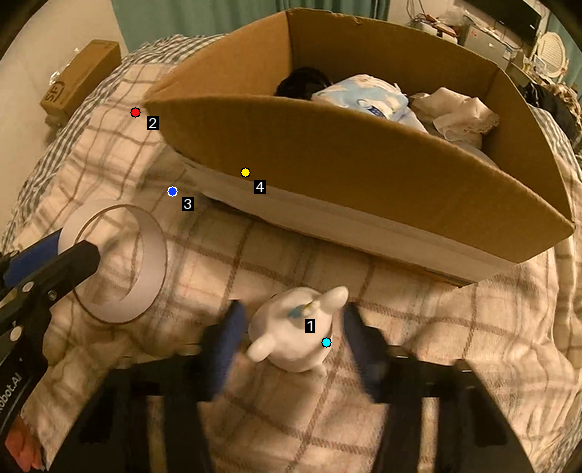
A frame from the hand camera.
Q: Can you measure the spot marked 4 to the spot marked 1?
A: ~9.4 centimetres.
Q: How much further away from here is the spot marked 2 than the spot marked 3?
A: ~3.9 centimetres.
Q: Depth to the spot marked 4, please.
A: ~11.0 centimetres.
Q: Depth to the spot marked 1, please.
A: ~10.7 centimetres.
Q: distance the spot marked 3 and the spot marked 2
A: ~16.6 centimetres.
